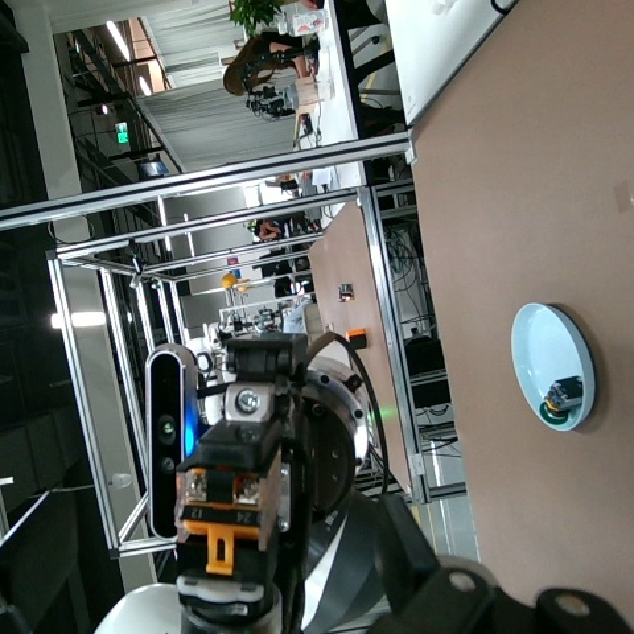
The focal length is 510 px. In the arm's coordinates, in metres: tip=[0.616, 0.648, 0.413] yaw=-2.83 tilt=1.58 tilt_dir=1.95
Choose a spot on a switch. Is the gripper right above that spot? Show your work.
Switch: pixel (231, 507)
Going straight down, the gripper lands: right of the picture
Error right in the picture ≈ 0.027 m, after correcting for the viewing angle (in raw pixels, the point is left of the landing spot)
Error up in the picture ≈ -0.046 m
Picture right, in the arm's axes = (cos(yaw), sin(yaw)) = (cos(-2.83), sin(-2.83)) = (-0.952, -0.307)
Picture up, in the arm's axes = (-sin(yaw), cos(yaw)) = (0.307, -0.952)
Move = error right × picture right + error up × picture up = 0.027 × (-0.952, -0.307) + (-0.046) × (0.307, -0.952) = (-0.040, 0.036) m
Target = tip + move = (0.616, 0.648) + (-0.040, 0.036) = (0.576, 0.684) m
Distance to move = √((-0.040)² + 0.036²) = 0.054 m
Lined up (within 0.02 m)? 0.054 ≥ 0.02, so no
